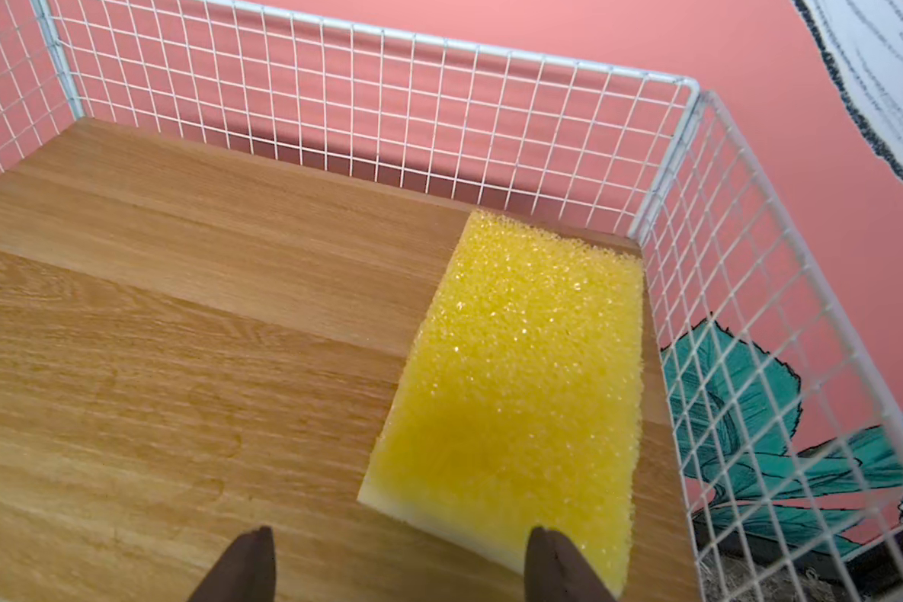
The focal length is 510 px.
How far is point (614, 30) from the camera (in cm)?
31.4
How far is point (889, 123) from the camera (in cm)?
30.9
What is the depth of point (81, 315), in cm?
18.0
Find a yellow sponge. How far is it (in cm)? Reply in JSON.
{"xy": [505, 449], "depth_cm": 13.5}
